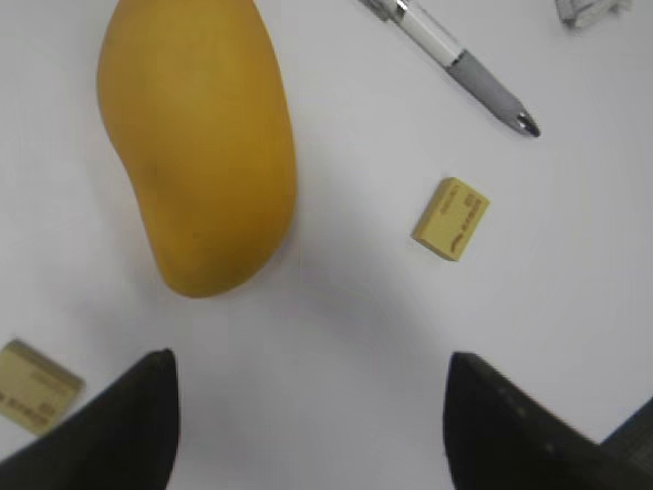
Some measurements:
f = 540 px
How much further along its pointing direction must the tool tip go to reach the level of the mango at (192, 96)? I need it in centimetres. 7.6 centimetres
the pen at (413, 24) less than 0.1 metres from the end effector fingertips no
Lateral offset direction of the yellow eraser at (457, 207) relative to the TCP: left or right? right
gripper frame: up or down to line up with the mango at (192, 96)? up
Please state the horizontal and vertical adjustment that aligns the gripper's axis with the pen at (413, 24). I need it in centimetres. right by 4.6 centimetres, then up by 8.0 centimetres
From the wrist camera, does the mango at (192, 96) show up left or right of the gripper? left
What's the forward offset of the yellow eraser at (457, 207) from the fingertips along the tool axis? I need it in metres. 0.130 metres
